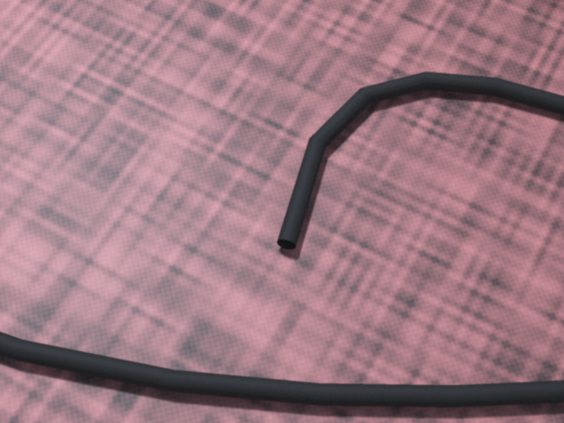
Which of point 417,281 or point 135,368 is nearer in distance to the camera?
point 135,368

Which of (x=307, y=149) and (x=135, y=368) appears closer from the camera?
(x=135, y=368)

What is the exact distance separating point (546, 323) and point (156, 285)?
11.9 cm

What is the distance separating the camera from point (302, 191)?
30.7 cm

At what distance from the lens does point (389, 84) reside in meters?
0.33

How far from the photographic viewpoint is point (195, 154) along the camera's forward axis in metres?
0.32

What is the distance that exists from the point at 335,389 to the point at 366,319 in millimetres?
27

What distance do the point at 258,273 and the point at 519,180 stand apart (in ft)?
0.30

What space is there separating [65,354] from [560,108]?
18.0 centimetres

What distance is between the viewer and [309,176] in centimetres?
31.0

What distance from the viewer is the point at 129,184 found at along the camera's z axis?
0.32 meters

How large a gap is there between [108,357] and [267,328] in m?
0.05

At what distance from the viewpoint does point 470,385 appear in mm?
276

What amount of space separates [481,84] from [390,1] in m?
0.05

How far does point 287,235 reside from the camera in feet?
0.98

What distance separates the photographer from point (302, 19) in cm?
35.1

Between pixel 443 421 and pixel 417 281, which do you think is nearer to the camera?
pixel 443 421

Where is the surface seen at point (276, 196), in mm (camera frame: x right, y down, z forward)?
(-2, -5, 313)

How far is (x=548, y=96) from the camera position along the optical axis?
0.33 meters

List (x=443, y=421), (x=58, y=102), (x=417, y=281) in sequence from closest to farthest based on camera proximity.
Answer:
(x=443, y=421)
(x=417, y=281)
(x=58, y=102)

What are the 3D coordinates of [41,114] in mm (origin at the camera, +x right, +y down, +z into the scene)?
(-82, -33, 328)

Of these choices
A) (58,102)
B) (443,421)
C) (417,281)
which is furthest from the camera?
(58,102)

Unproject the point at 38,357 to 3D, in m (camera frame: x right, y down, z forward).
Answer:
(-0.070, 0.042, 0.279)
